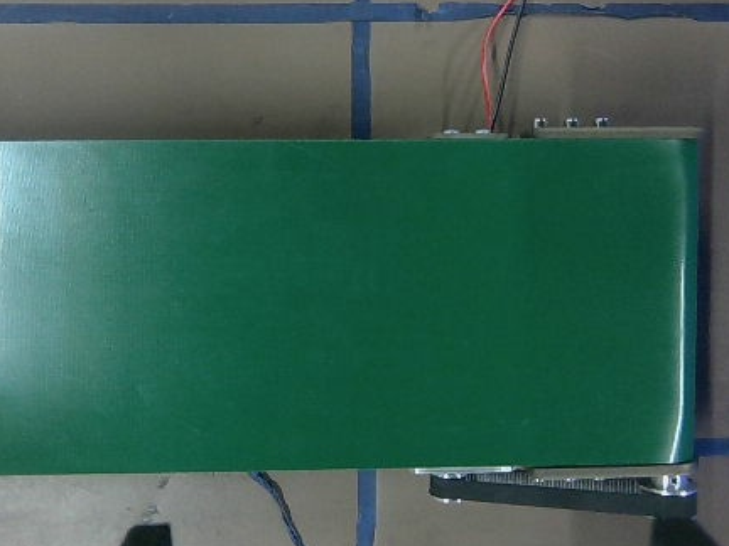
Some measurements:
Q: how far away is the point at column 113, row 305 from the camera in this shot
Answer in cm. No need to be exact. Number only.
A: 35
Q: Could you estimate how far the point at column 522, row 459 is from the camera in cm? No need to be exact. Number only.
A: 36
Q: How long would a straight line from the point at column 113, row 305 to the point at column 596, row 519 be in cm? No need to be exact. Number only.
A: 29
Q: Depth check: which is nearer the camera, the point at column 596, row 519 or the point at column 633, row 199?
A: point at column 633, row 199
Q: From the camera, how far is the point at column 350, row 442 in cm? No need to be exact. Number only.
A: 36
